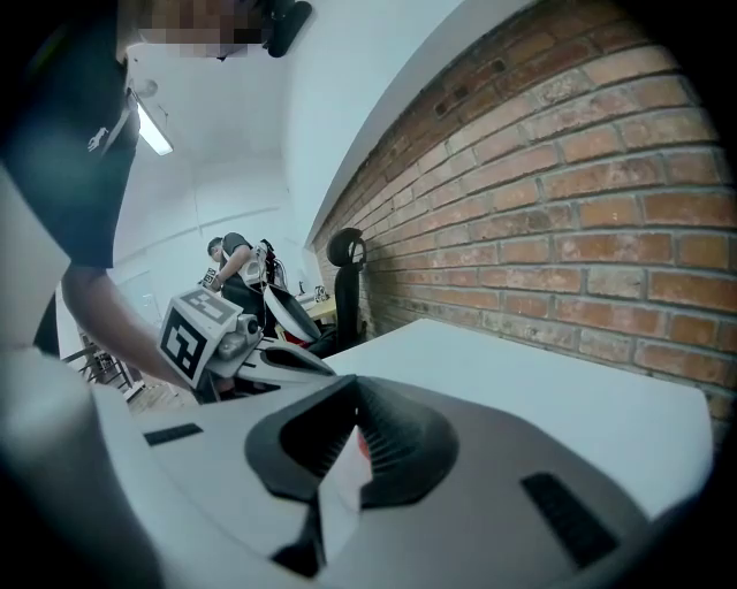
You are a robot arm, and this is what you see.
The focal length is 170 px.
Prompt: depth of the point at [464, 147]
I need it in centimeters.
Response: 30.4 centimeters.

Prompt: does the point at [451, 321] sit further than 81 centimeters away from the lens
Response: No.

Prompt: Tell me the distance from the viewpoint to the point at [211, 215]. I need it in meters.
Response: 1.700 meters.

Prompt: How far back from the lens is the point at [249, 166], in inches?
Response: 73.1 inches.

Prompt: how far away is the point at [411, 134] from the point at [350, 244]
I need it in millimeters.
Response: 495 millimeters.

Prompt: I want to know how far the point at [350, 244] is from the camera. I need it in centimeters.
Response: 77.7 centimeters.

